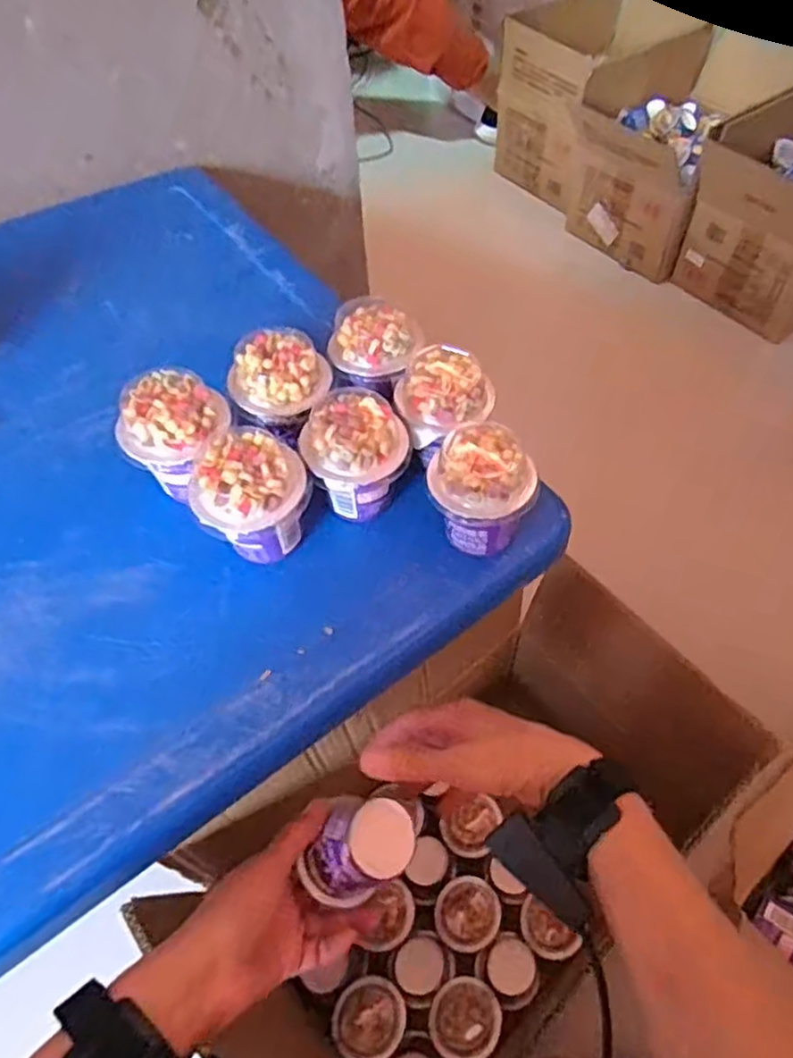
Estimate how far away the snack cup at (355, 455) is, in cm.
45.1
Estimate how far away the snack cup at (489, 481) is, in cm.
44.2
